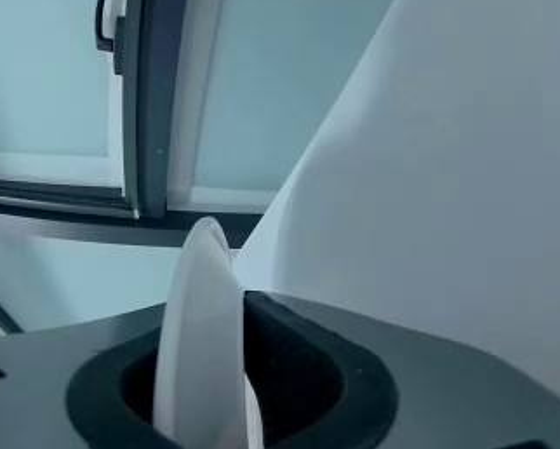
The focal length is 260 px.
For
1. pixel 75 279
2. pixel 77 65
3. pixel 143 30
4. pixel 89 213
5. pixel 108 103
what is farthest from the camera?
pixel 75 279

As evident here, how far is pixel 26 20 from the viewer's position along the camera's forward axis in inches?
10.25

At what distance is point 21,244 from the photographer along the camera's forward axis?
0.66m

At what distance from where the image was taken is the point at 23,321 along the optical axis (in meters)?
1.05

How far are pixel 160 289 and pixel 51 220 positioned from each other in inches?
21.44

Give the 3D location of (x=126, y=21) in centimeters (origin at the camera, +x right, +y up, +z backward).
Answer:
(-25.7, 33.7, -31.2)

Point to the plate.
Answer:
[199,305]

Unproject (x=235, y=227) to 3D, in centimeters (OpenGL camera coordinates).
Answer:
(-12.4, -0.9, -73.9)

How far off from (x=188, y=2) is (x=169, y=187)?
17.22 inches

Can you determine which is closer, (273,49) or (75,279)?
(273,49)

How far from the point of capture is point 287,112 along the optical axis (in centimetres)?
58.6

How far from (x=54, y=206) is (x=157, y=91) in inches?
16.45

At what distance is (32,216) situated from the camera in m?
0.50

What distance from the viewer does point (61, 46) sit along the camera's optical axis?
1.069ft

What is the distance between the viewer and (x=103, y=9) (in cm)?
29.8

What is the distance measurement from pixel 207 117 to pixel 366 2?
439mm

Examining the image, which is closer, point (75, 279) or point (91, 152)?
point (91, 152)

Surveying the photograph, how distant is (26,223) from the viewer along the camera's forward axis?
0.50m
